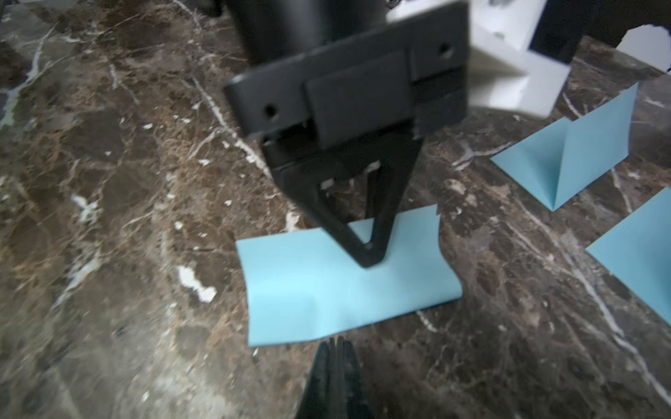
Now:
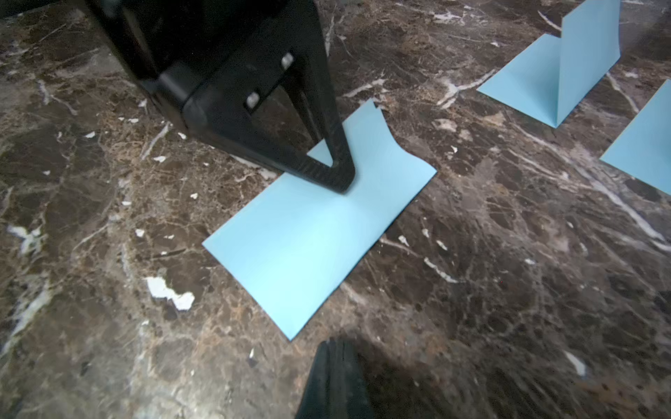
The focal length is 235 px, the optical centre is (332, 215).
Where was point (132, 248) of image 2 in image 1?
[170, 237]
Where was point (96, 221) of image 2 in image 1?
[144, 206]
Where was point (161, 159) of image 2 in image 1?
[205, 163]
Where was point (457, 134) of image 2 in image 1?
[464, 197]
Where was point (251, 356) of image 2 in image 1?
[254, 354]
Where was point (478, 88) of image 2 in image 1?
[492, 157]
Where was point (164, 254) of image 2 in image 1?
[196, 249]
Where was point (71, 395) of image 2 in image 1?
[107, 351]
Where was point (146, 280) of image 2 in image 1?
[178, 268]
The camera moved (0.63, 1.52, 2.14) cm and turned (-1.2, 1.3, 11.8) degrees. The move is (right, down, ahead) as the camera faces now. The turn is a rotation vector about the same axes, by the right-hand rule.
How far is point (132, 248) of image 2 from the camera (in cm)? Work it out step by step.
Match in image 1: (170, 237)
Lens distortion: small
Without the rotation = (170, 237) rotated by (1.2, -1.3, -11.8) degrees = (170, 266)
Shift in x = 170 - 132 = 38 px
Pixels from centre = 170 - 332 = -162 px
Depth = (focal length × move right - pixels from centre × move ahead) / shift = (235 × 0.63 - (-162) × 2.14) / 38 = (148.05 - (-346.68)) / 38 = 494.73 / 38 = 13.0 cm
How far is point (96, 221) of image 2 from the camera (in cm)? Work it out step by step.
Match in image 1: (144, 206)
Lens distortion: small
Without the rotation = (144, 206) rotated by (1.2, -1.3, -11.8) degrees = (137, 241)
Shift in x = 137 - 96 = 41 px
Pixels from centre = 137 - 332 = -195 px
Depth = (focal length × move right - pixels from centre × move ahead) / shift = (235 × 0.63 - (-195) × 2.14) / 41 = (148.05 - (-417.3)) / 41 = 565.35 / 41 = 13.8 cm
